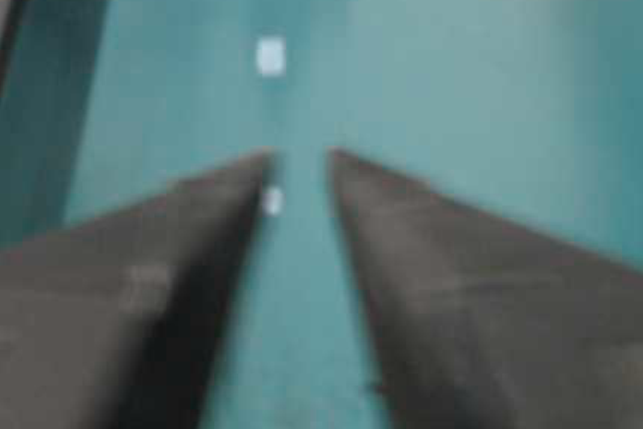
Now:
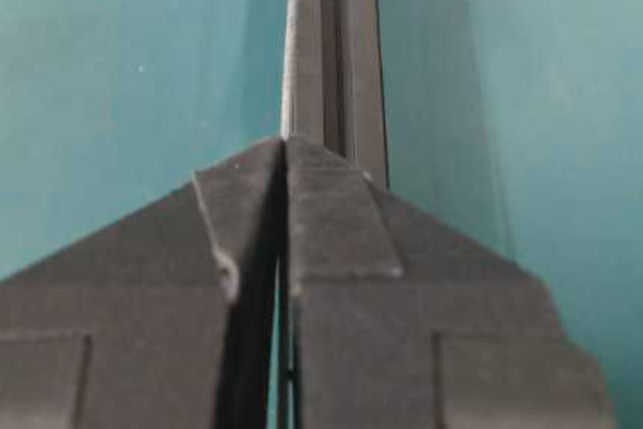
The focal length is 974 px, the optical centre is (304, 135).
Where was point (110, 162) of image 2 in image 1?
out of view
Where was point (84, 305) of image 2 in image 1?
on the gripper
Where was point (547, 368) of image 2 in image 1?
on the gripper
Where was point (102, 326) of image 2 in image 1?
on the gripper
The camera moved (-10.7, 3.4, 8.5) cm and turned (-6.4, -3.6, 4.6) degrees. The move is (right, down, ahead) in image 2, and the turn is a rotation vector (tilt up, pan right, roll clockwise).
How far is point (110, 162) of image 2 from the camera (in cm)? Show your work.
In image 1: out of view, so can't triangulate
Depth by eye ≈ 24.6 cm
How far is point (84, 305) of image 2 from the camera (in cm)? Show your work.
In image 1: it moves with the camera, so can't triangulate
Depth by eye ≈ 7.8 cm
